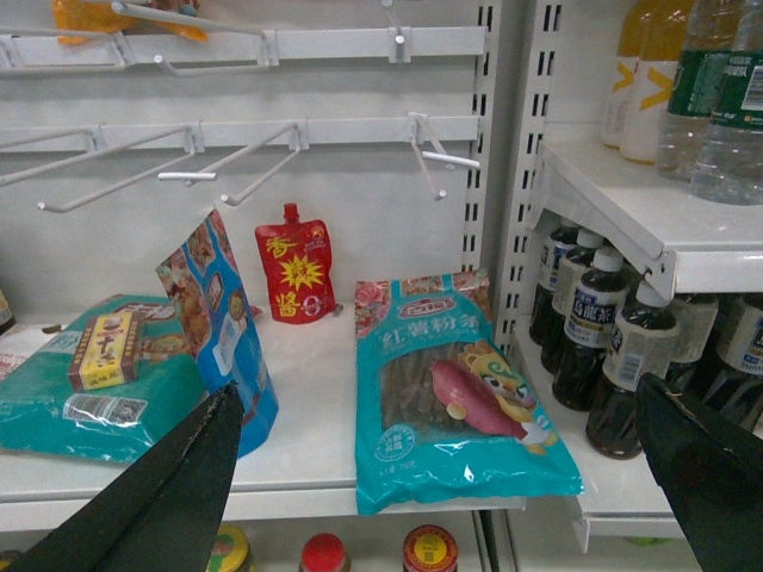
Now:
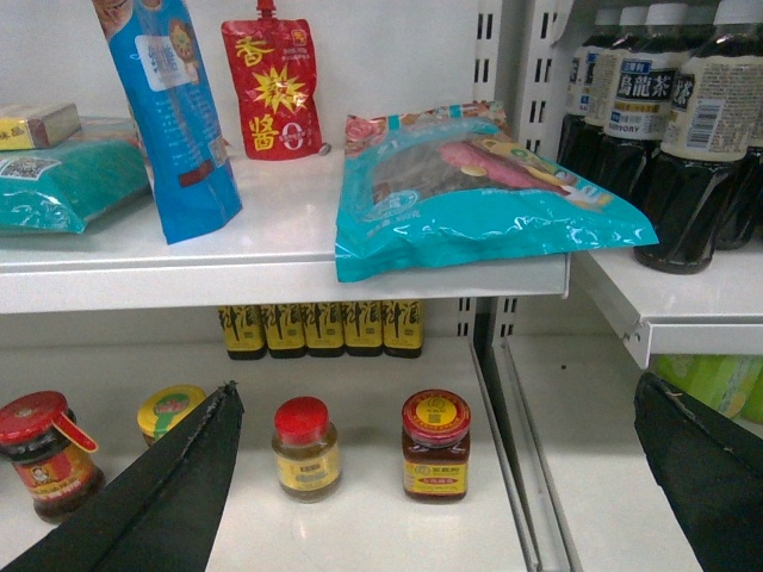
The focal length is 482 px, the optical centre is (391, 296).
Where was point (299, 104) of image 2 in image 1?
[317, 281]
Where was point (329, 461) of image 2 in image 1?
out of view
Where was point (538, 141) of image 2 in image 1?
[517, 295]
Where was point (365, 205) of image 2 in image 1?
[376, 429]
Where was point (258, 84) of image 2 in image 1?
[283, 269]
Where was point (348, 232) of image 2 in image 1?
[364, 468]
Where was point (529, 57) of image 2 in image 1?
[509, 234]
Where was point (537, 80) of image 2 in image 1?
[515, 251]
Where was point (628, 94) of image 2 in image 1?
[580, 315]
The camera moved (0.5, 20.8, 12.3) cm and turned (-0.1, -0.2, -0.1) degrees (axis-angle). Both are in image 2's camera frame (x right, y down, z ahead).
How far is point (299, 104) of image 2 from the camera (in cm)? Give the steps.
Match in image 1: (317, 281)
Lens distortion: small
With the camera's turn undone = (317, 281) rotated by (0.1, 0.2, 0.1) degrees = (319, 280)
Shift in y = 280 - 104 = 176 px
Pixels from centre = 280 - 296 = -16 px
Depth = (focal length * move down - pixels from centre * move ahead) / shift = (482 * 20.8 - (-16) * 12.3) / 176 = (10025.6 - (-196.8)) / 176 = 10222.4 / 176 = 58.1 cm
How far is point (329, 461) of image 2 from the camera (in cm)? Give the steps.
Match in image 1: out of view, so can't triangulate
Estimated depth ≈ 50.4 cm
